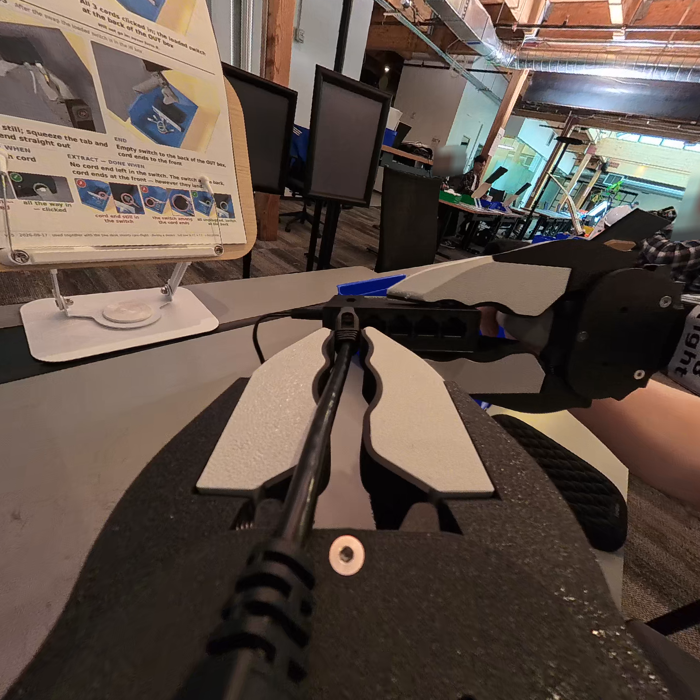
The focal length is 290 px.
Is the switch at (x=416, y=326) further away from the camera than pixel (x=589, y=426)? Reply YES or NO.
NO
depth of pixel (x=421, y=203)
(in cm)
Maybe 139.4 centimeters.
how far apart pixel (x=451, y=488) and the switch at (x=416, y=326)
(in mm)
Close to 102 millimeters.
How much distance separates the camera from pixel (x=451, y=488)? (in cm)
Depth: 6.4 centimeters.
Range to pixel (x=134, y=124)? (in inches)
Roughly 12.9 inches from the viewpoint.
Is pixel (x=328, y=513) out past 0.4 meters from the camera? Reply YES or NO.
NO
